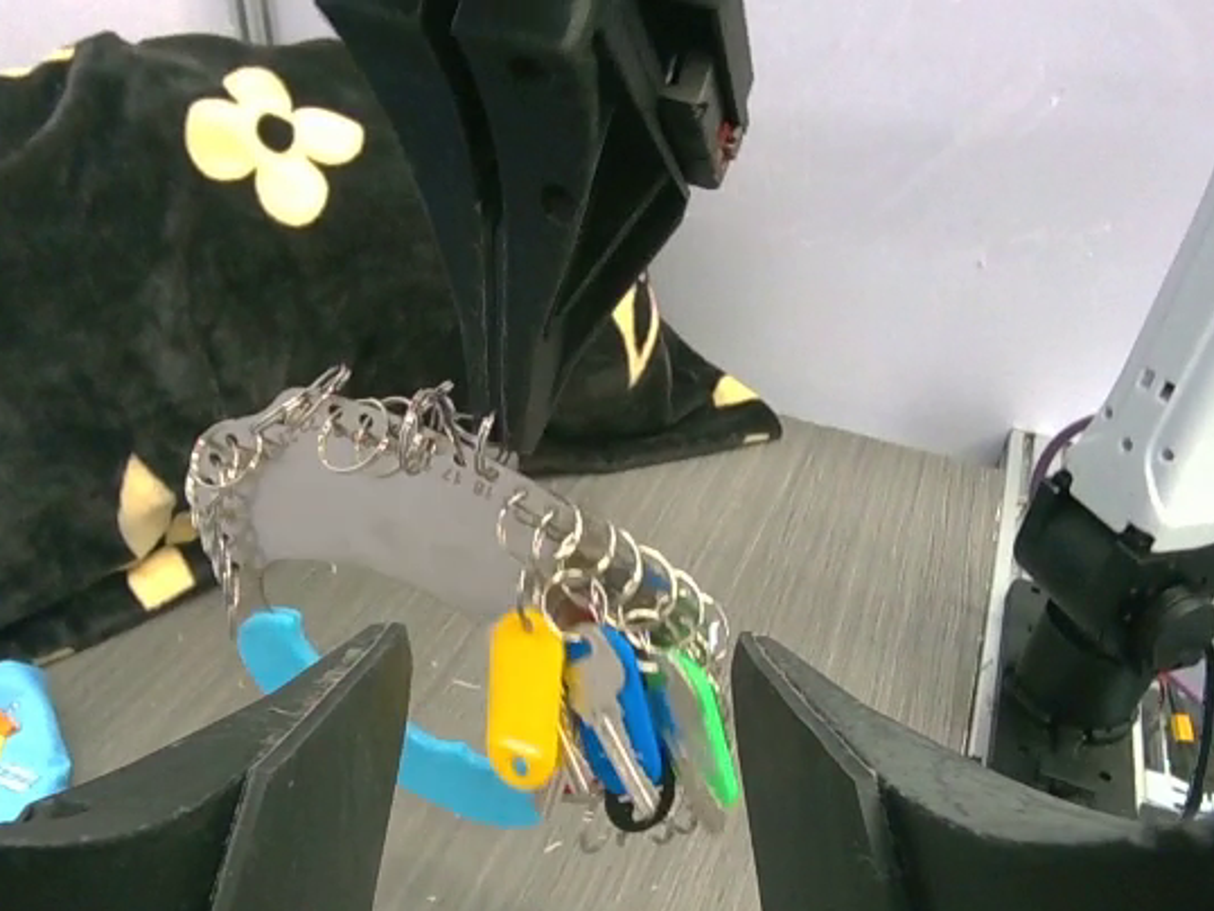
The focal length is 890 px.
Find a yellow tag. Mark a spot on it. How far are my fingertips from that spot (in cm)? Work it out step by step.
Where the fingertips would meet: pixel (567, 645), depth ≈ 14.9 cm
Yellow tag: pixel (526, 652), depth ≈ 23.3 cm
Ahead = object depth - fingertip depth = 23.3 - 14.9 = 8.4 cm
Right of the fingertips ≈ -1.2 cm
Down from the fingertips ≈ 1.1 cm
Distance = √(ahead² + right² + down²) = √(8.4² + (-1.2)² + 1.1²) = 8.6 cm
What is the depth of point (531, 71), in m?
0.144
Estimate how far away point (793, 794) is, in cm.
10.7
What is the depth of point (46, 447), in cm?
46.4
